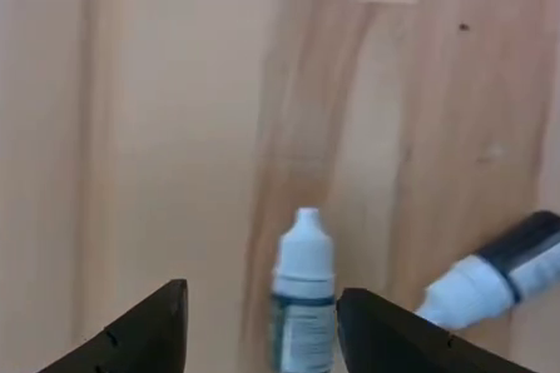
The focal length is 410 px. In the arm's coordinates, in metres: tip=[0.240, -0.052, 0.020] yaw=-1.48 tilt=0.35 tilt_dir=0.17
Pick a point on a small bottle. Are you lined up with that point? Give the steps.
Small bottle: pixel (305, 298)
Where the gripper would land: (265, 294)
Gap right in the picture ≈ 0.011 m
Gap up in the picture ≈ 0.000 m
Picture right, in the arm's axes = (cos(yaw), sin(yaw)) = (cos(-1.48), sin(-1.48)) = (0.091, -0.996)
Picture up, in the arm's axes = (-sin(yaw), cos(yaw)) = (0.996, 0.091)
Move = gap right · picture right + gap up · picture up = 0.011 · (0.091, -0.996) + 0.000 · (0.996, 0.091) = (0.001, -0.011) m
Target = tip + move = (0.240, -0.052) + (0.001, -0.011) = (0.241, -0.063) m
Distance to move = √(0.001² + (-0.011)²) = 0.011 m
Lined up (within 0.02 m)? 0.011 < 0.02, so yes
